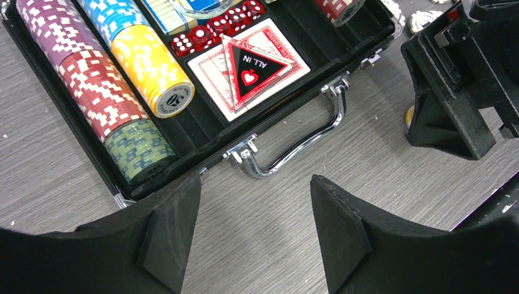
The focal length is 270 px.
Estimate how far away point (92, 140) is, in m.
0.201
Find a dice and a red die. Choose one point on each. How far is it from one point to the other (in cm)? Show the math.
Dice: pixel (218, 27), depth ~ 23.7 cm
Red die: pixel (182, 46), depth ~ 22.8 cm
Offset in the image plane ~ 3.6 cm
Depth offset = 23.7 - 22.8 = 0.9 cm
Total distance = sqrt(offset in the image plane**2 + depth offset**2) = sqrt(3.6**2 + 0.9**2) = 3.7 cm
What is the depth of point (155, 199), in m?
0.100
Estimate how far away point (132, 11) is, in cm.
21.2
